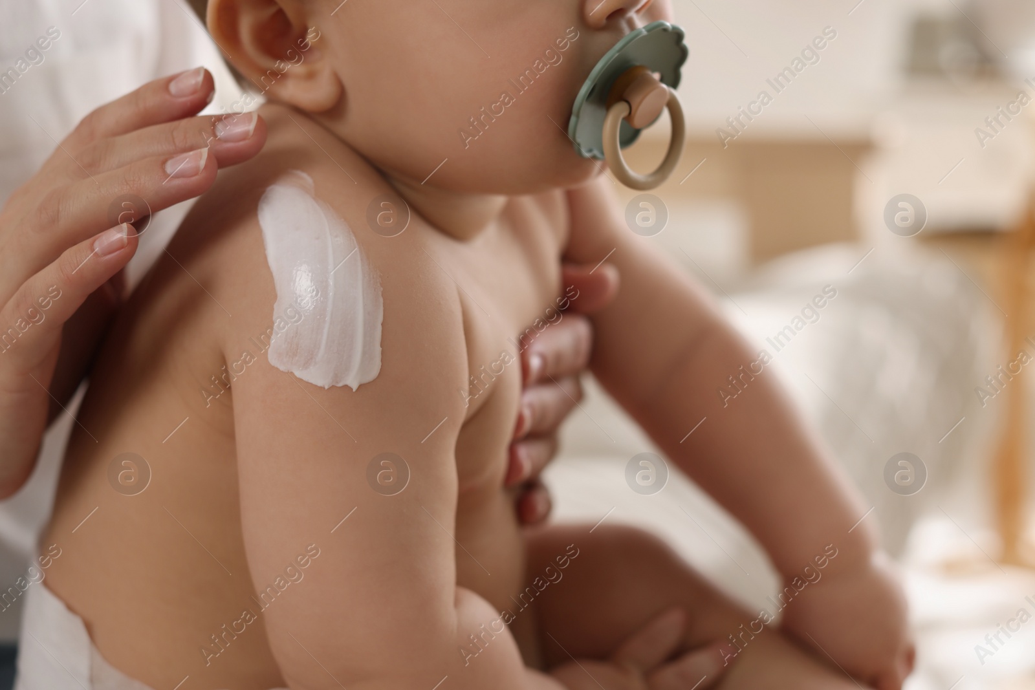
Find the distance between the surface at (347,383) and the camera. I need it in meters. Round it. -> That's 0.34m.
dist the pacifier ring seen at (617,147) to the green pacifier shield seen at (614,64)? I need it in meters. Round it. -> The distance is about 0.02m.
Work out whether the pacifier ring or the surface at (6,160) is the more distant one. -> Probably the surface at (6,160).
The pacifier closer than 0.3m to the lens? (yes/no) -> No.
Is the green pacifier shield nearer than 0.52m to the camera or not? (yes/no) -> Yes.
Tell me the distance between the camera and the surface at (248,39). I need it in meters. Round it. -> Estimated at 0.38m.
